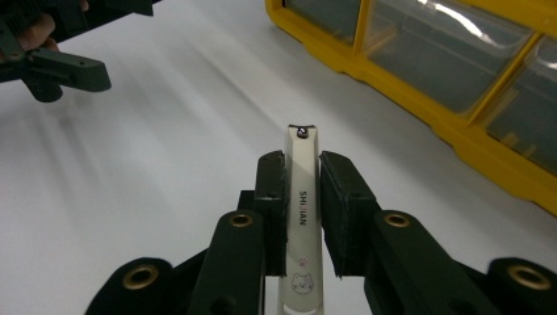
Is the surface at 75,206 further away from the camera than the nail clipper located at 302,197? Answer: Yes
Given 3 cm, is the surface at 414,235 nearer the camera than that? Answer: No
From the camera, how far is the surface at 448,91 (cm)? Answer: Approximately 22 cm
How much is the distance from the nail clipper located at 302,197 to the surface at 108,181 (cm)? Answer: Approximately 23 cm
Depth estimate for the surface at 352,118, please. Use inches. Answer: Approximately 11 in
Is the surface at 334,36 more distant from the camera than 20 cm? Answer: Yes
